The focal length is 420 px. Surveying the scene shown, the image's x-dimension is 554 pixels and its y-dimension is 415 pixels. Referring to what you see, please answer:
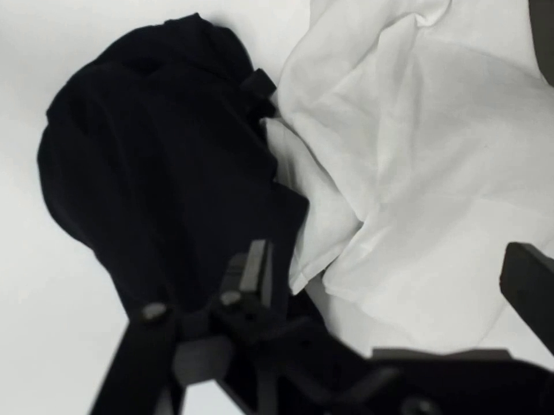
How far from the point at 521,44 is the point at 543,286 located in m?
0.192

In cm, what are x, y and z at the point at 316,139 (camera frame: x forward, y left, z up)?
(28.7, -2.7, 4.6)

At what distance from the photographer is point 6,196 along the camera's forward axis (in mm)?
500

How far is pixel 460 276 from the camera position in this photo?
0.281m

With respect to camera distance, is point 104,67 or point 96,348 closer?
point 104,67

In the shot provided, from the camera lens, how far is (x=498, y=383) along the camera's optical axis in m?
0.087

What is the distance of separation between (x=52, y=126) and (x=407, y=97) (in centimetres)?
27.5

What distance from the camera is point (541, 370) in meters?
0.091

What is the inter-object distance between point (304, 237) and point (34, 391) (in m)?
0.498

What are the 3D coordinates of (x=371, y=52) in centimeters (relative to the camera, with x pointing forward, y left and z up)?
(28.1, -6.4, 10.4)

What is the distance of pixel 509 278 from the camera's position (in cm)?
15.1

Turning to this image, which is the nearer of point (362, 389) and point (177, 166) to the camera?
point (362, 389)

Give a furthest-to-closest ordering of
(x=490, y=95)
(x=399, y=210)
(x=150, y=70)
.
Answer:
(x=150, y=70), (x=399, y=210), (x=490, y=95)

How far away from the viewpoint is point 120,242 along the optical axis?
33.1cm

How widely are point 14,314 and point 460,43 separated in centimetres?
58.4

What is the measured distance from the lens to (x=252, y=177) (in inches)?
11.17

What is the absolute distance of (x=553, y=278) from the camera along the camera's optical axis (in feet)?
0.415

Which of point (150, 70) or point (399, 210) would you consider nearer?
point (399, 210)

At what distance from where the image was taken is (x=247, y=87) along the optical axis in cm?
33.1

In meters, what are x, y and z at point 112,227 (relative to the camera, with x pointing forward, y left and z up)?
(0.332, 0.125, -0.016)

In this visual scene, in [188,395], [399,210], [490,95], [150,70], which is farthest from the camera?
[188,395]

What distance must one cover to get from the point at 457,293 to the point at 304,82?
181 millimetres

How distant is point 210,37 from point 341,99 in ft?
0.380
